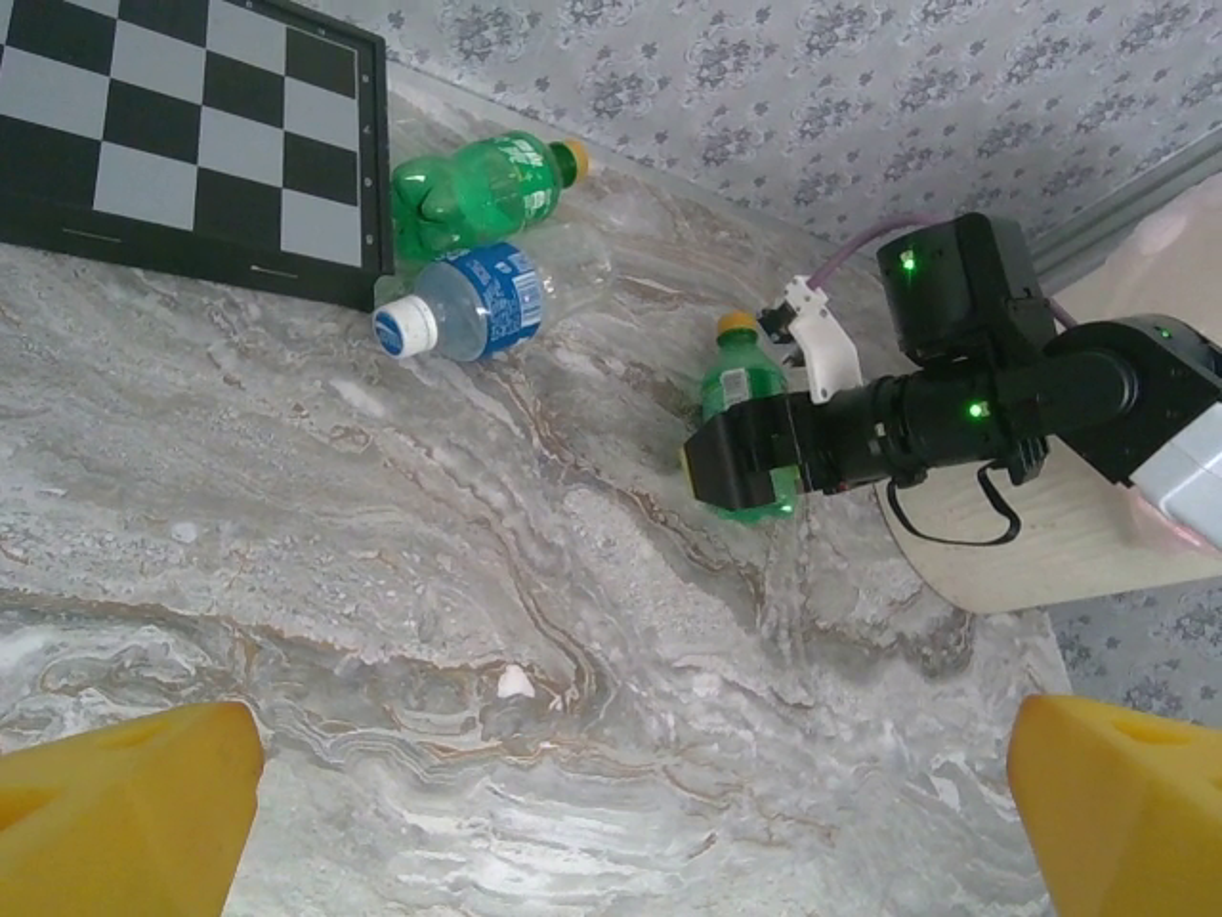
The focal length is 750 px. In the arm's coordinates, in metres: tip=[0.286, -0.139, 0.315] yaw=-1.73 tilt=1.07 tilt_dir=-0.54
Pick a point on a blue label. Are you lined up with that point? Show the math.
Blue label: pixel (503, 276)
Going straight down, the gripper lands at: (236, 828)
Offset right in the picture ≈ 0.063 m
Offset up in the picture ≈ 0.280 m
Picture right, in the arm's axes = (cos(yaw), sin(yaw)) = (cos(-1.73), sin(-1.73)) = (-0.159, -0.987)
Picture up, in the arm's axes = (-sin(yaw), cos(yaw)) = (0.987, -0.159)
Move = offset right · picture right + offset up · picture up = 0.063 · (-0.159, -0.987) + 0.280 · (0.987, -0.159) = (0.266, -0.107) m
Goal = tip + move = (0.286, -0.139) + (0.266, -0.107) = (0.552, -0.246) m
Length of the move = √(0.266² + (-0.107)²) = 0.287 m
Lined up (within 0.02 m)? 0.287 ≥ 0.02, so no
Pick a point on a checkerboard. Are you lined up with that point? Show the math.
Checkerboard: pixel (201, 138)
Going straight down, the gripper lands at: (236, 828)
Offset right in the picture ≈ -0.097 m
Offset up in the picture ≈ 0.310 m
Picture right, in the arm's axes = (cos(yaw), sin(yaw)) = (cos(-1.73), sin(-1.73)) = (-0.159, -0.987)
Picture up, in the arm's axes = (-sin(yaw), cos(yaw)) = (0.987, -0.159)
Move = offset right · picture right + offset up · picture up = -0.097 · (-0.159, -0.987) + 0.310 · (0.987, -0.159) = (0.321, 0.046) m
Goal = tip + move = (0.286, -0.139) + (0.321, 0.046) = (0.607, -0.093) m
Length of the move = √(0.321² + 0.046²) = 0.324 m
Lined up (within 0.02 m)? 0.324 ≥ 0.02, so no
